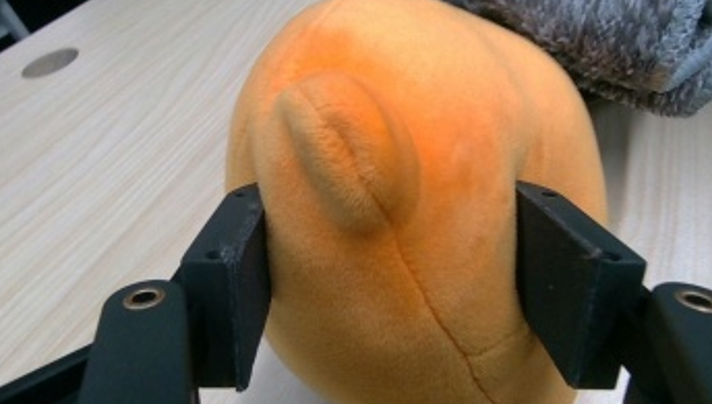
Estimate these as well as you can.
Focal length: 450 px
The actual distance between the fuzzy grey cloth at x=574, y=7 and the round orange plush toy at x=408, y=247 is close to 0.109 m.
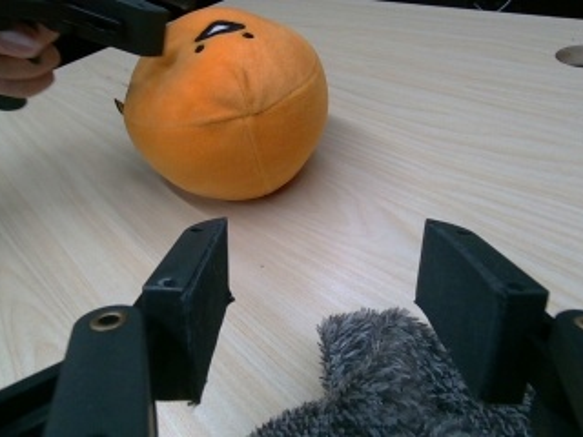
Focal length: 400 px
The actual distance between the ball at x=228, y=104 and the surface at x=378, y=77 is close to 0.219 m.
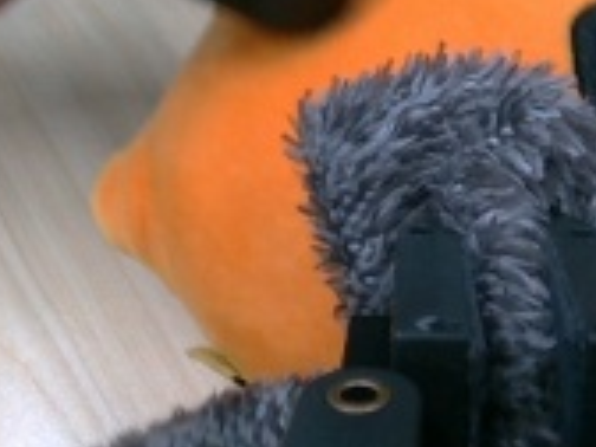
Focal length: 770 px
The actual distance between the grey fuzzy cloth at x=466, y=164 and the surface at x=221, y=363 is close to 0.106 m.
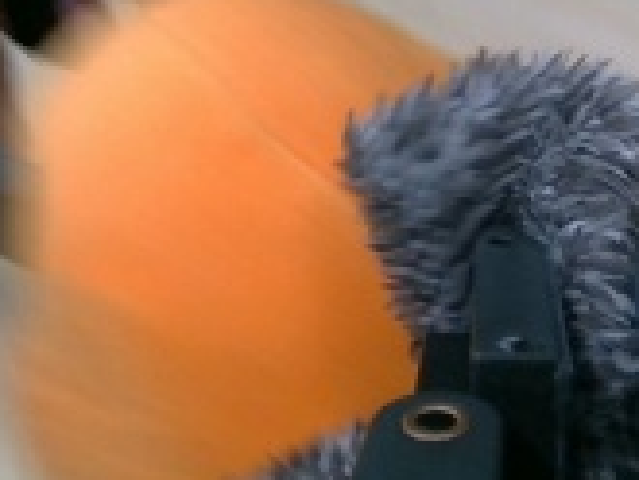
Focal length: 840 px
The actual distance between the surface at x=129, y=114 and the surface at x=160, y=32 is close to 0.017 m.
